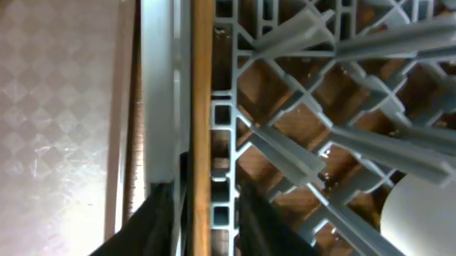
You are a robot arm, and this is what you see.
(1) if the hand moves 2.3in straight ahead, does it still fall short of the rack near column 334, row 66
Reply YES or NO.
Solution: YES.
(2) Please report the up or down distance, in the wrist camera image, between the gripper's pointing line and the rack near column 334, row 66. In inches, please.
Solution: Up by 0.8in.
(3) I need to center on the rack near column 334, row 66. Shift left or right?
Solution: Right.
